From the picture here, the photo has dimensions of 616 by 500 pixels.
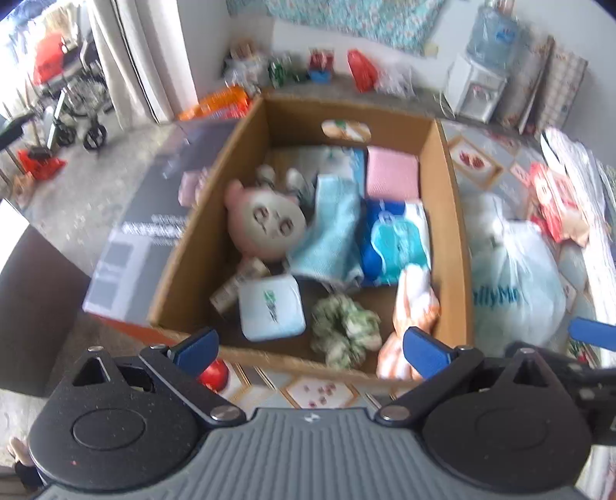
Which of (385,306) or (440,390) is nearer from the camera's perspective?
(440,390)

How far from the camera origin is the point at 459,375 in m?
0.074

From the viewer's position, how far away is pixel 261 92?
1407mm

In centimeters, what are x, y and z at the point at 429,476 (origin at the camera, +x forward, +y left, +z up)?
(3.9, -2.2, -4.0)

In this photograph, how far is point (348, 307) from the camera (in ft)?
1.039

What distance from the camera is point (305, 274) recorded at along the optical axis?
1.061 ft

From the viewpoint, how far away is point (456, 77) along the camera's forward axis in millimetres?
1293

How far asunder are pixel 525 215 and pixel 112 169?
156.6 centimetres

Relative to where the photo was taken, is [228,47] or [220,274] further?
[228,47]

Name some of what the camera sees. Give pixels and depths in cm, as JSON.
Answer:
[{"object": "small tan packet", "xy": [239, 282], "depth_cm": 30.1}]

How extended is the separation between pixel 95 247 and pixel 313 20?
1650 mm

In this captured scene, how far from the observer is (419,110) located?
54.46 inches

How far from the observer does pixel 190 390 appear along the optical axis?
68mm

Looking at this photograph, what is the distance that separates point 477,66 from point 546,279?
4.974 feet

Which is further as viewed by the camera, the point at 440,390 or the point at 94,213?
the point at 94,213

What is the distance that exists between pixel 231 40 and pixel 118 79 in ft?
2.467

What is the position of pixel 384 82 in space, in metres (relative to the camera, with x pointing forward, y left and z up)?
(1.406, -0.438, 1.063)

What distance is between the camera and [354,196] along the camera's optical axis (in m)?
0.349
